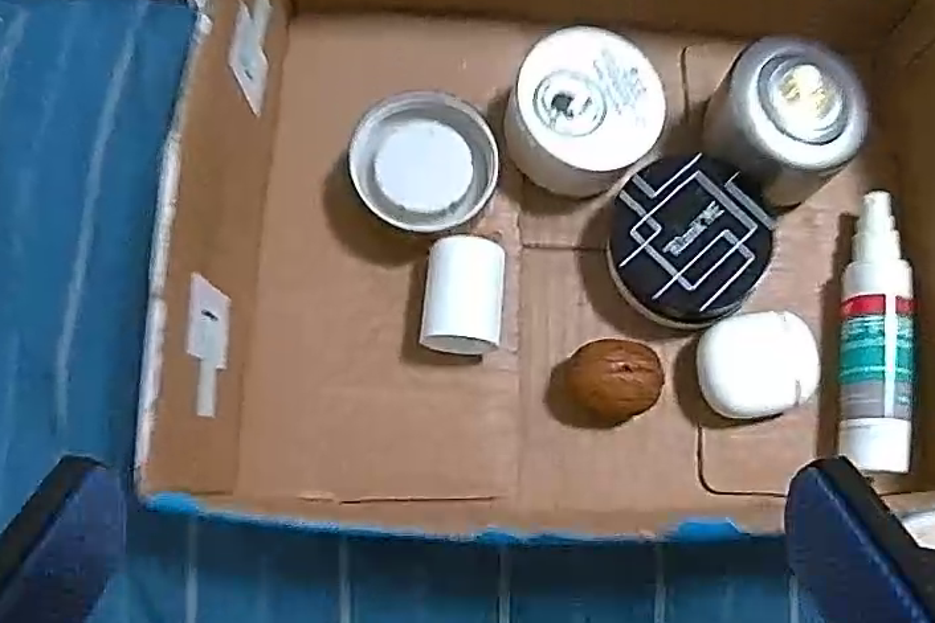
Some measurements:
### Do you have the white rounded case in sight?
Yes.

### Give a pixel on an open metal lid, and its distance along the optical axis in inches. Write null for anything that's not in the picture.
x=423, y=164, 13 inches

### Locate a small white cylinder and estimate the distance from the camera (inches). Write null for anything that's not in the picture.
x=462, y=294, 13 inches

